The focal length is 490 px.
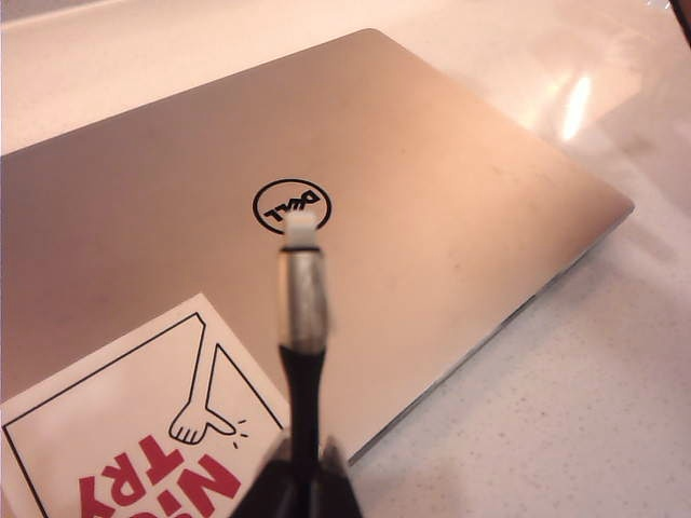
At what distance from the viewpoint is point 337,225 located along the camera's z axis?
249 millimetres

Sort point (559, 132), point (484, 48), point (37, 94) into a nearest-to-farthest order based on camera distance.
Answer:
1. point (37, 94)
2. point (559, 132)
3. point (484, 48)

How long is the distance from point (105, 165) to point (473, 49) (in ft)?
0.993

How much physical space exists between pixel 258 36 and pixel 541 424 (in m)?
0.338

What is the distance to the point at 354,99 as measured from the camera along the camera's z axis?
0.314m

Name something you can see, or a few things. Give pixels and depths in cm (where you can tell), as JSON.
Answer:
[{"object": "black cord", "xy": [303, 390]}, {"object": "plug", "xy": [300, 229]}, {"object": "red-lettered sticker", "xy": [120, 433], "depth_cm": 17.7}]

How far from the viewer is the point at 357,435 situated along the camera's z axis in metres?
0.187

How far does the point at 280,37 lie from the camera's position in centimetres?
38.7

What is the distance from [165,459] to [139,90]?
0.252 metres

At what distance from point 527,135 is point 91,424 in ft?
0.917

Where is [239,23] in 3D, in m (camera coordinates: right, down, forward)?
(-0.092, -0.189, 0.392)

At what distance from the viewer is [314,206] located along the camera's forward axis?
25.4cm

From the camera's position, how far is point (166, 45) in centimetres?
36.2

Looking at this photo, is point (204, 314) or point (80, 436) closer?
point (80, 436)

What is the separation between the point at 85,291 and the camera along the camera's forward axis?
0.688ft

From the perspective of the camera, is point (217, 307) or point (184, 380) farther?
point (217, 307)

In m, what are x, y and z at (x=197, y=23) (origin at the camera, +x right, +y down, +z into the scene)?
(-0.123, -0.186, 0.385)

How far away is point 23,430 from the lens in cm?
17.4
